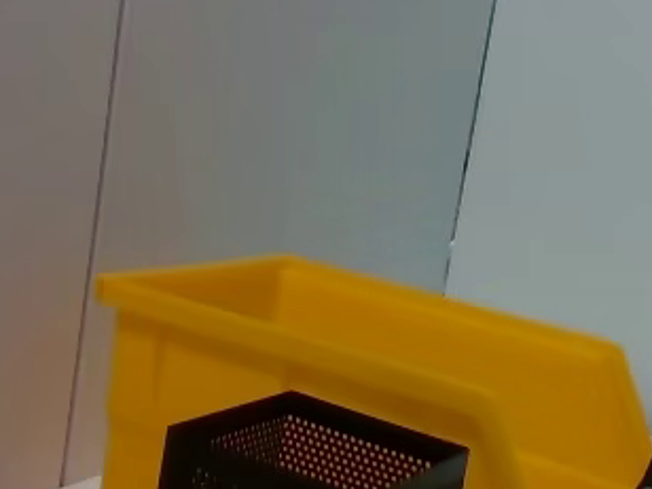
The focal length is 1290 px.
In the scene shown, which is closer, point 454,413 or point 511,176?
point 454,413

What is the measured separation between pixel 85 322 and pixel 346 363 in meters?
0.19

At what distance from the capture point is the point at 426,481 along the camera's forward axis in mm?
391

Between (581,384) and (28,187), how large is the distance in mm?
256

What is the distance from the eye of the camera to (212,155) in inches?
26.76

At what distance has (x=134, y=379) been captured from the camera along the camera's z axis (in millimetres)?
536

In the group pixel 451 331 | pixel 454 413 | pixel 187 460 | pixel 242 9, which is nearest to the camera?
pixel 187 460

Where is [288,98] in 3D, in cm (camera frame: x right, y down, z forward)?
(-2.1, -8.2, 73.1)

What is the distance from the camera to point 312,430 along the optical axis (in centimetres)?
44.6

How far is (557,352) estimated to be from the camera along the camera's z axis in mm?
573

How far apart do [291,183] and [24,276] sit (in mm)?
211

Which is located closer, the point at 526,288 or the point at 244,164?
the point at 244,164

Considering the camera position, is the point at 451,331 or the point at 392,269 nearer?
the point at 451,331

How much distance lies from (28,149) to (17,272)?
54 mm

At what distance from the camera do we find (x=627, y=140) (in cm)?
90.8

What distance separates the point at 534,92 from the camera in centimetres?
93.6

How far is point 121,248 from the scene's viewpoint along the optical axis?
2.076 feet

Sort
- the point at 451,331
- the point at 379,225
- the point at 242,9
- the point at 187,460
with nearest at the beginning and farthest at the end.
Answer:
the point at 187,460 → the point at 451,331 → the point at 242,9 → the point at 379,225

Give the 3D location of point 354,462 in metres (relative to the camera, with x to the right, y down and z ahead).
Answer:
(0.010, 0.074, 0.437)

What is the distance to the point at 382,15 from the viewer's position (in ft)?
2.63

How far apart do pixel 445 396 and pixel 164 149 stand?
24.6 cm

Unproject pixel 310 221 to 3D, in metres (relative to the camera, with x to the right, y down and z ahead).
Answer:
(-0.010, -0.014, 0.781)

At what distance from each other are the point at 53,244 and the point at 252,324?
136 mm
